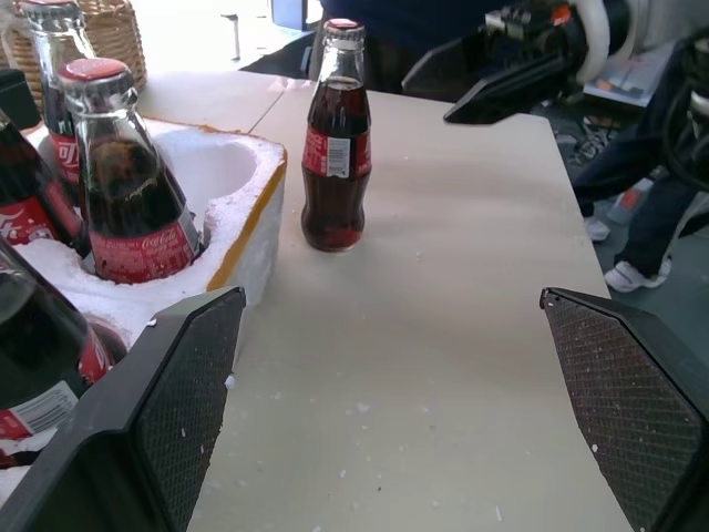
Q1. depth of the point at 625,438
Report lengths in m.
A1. The camera is 0.07 metres from the point at 625,438.

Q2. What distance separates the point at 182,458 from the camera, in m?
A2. About 0.07 metres.

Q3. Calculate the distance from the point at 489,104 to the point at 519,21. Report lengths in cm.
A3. Close to 7 centimetres.

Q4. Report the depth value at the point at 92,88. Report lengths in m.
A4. That's 0.18 metres.

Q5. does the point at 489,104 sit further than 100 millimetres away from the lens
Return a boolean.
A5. true

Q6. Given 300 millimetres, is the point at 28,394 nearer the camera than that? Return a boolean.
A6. true

